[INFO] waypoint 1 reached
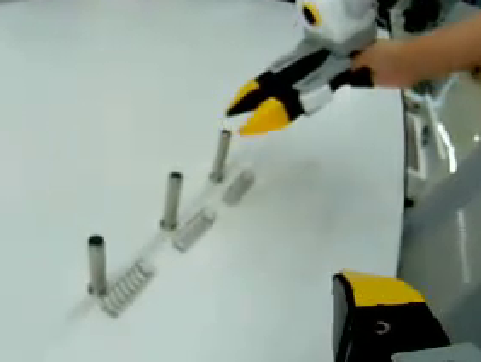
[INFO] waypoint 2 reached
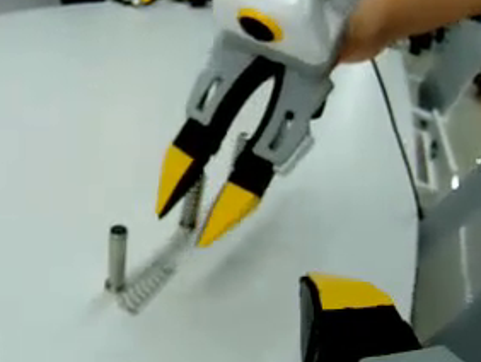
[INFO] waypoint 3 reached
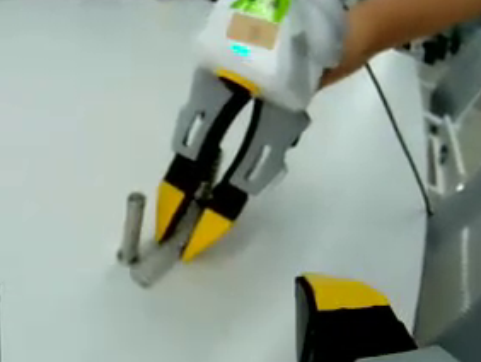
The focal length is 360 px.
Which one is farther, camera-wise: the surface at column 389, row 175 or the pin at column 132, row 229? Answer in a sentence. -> Given the surface at column 389, row 175 and the pin at column 132, row 229, the farther one from the lens is the surface at column 389, row 175.
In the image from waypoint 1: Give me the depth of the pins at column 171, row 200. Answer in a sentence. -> The depth of the pins at column 171, row 200 is 30.2 centimeters.
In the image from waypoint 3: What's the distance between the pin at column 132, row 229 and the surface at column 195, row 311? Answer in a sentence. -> distance from the pin at column 132, row 229 to the surface at column 195, row 311 is roughly 7.0 centimeters
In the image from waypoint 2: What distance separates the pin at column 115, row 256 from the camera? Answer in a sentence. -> Along the camera's viewing axis, the pin at column 115, row 256 is 21.9 centimeters out.
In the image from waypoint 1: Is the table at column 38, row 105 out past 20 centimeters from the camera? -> yes
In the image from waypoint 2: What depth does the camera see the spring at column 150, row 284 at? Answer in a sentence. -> The z-distance from the camera to the spring at column 150, row 284 is 25.5 centimeters.
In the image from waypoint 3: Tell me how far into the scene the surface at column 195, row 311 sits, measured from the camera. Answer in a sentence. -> The surface at column 195, row 311 sits 23.2 centimeters from the camera.
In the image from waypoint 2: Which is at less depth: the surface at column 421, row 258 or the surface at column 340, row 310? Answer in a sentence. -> Looking at the surface at column 421, row 258 and the surface at column 340, row 310, the camera sits closer to the surface at column 340, row 310.
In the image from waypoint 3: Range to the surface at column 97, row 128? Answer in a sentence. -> The distance between the camera and the surface at column 97, row 128 comes out to 37.4 centimeters.
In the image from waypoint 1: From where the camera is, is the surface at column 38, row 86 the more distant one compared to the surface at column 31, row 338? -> yes
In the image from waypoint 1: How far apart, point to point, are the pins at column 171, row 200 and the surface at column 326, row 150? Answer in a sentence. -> Between the pins at column 171, row 200 and the surface at column 326, row 150, the distance is 26.8 centimeters.
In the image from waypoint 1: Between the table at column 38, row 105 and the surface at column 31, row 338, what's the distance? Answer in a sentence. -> The segment joining the table at column 38, row 105 and the surface at column 31, row 338 has a length of 35.1 centimeters.
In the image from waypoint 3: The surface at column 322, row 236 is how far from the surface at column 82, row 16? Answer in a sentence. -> Taking depth into account, the surface at column 82, row 16 and the surface at column 322, row 236 are 79.1 centimeters apart.
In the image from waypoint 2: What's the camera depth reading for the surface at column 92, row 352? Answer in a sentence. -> The distance between the lens and the surface at column 92, row 352 is 19.8 centimeters.
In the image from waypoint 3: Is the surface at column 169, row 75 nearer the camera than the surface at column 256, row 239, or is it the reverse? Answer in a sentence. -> In the comparison between the surface at column 169, row 75 and the surface at column 256, row 239, the closer to the camera is the surface at column 256, row 239.
